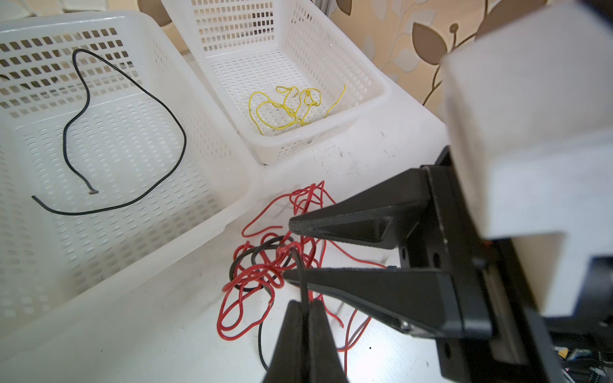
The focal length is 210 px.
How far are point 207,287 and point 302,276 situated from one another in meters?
0.213

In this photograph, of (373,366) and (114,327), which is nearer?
(114,327)

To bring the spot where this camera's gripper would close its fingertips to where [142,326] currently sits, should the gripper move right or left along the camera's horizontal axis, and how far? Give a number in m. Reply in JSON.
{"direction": "left", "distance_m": 0.181}

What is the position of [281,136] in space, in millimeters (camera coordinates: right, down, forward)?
(-30, -62, 259)

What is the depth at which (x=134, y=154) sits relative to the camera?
0.319 metres

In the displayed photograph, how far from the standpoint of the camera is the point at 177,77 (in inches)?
11.42

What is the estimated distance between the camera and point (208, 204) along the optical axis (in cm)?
30.7

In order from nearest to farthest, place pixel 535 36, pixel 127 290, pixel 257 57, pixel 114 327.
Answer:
pixel 535 36 → pixel 127 290 → pixel 114 327 → pixel 257 57

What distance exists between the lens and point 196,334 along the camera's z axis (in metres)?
0.243

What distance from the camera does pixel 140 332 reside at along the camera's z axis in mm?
234

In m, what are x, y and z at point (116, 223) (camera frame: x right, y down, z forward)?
(-0.242, 0.039, 0.272)

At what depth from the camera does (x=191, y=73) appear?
0.904 feet

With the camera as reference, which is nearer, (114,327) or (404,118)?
(114,327)

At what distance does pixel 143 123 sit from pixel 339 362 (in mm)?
419

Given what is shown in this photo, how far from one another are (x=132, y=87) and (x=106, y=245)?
248mm

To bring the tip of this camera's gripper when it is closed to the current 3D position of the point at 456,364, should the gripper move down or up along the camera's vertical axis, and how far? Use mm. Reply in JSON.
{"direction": "down", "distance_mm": 19}

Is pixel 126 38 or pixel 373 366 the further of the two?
pixel 126 38

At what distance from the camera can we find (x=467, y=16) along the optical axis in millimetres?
447

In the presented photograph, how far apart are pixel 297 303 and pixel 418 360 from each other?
0.287 m

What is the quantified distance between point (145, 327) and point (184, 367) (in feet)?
0.197

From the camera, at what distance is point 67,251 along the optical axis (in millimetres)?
248

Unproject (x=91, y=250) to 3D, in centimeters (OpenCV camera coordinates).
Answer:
(-25.5, 6.6, 25.4)

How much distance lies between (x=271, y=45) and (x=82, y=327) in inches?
21.66

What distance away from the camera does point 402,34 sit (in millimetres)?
548

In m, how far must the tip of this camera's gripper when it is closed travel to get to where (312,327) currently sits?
0.020

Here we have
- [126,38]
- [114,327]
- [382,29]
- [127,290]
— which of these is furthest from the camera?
[382,29]

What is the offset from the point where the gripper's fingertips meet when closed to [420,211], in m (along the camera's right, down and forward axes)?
(0.059, -0.041, 0.015)
